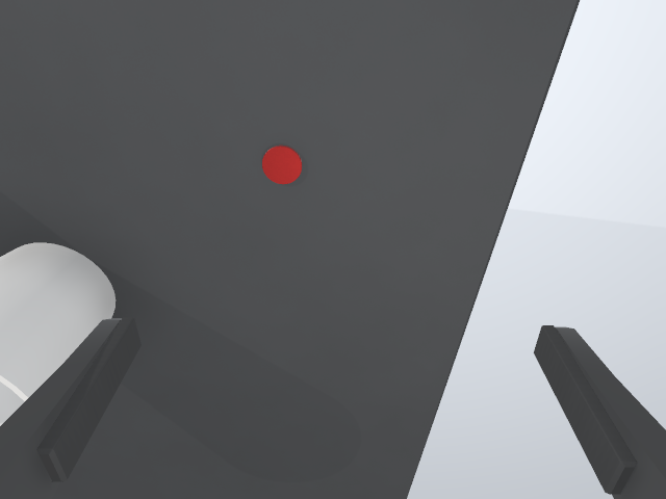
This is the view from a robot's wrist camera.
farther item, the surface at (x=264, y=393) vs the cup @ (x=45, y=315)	the surface at (x=264, y=393)
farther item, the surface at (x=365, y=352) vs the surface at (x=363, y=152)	the surface at (x=365, y=352)
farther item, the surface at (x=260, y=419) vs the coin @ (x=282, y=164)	the surface at (x=260, y=419)
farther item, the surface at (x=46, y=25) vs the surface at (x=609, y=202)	the surface at (x=609, y=202)
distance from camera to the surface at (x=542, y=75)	19.1 centimeters
